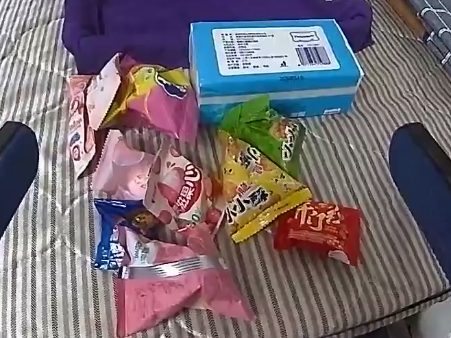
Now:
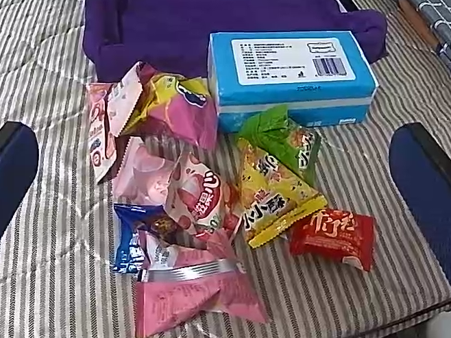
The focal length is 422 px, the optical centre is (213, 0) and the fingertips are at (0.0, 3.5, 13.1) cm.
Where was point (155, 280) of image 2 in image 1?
[136, 277]
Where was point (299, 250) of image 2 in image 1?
[284, 244]
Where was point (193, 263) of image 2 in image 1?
[173, 259]
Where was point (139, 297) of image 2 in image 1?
[120, 295]
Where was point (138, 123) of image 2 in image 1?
[118, 116]
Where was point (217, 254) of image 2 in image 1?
[198, 250]
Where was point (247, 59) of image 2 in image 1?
[228, 49]
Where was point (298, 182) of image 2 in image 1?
[281, 175]
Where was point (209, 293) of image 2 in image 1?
[189, 290]
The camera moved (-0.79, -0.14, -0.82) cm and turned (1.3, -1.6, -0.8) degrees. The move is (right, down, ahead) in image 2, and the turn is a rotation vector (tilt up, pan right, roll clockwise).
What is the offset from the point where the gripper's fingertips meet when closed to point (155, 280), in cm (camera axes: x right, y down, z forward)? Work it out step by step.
Match in image 1: (136, 277)
Lens distortion: too large to triangulate
Depth by eye ≈ 23.4 cm
Right of the camera ≈ -3.9 cm
Down from the camera ≈ 18.6 cm
From the fingertips = (right, down, depth) - fingertips = (-3.9, 18.6, 23.4) - (0.0, 3.5, 13.1) = (-3.9, 15.1, 10.3) cm
Between the fingers? no
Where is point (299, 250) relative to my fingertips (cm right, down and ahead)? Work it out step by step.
Match in image 1: (284, 244)
Lens distortion: too large to triangulate
Depth by eye ≈ 27.9 cm
Right of the camera ≈ 6.6 cm
Down from the camera ≈ 19.2 cm
From the fingertips = (right, down, depth) - fingertips = (6.6, 19.2, 27.9) - (0.0, 3.5, 13.1) = (6.6, 15.7, 14.8) cm
Between the fingers? no
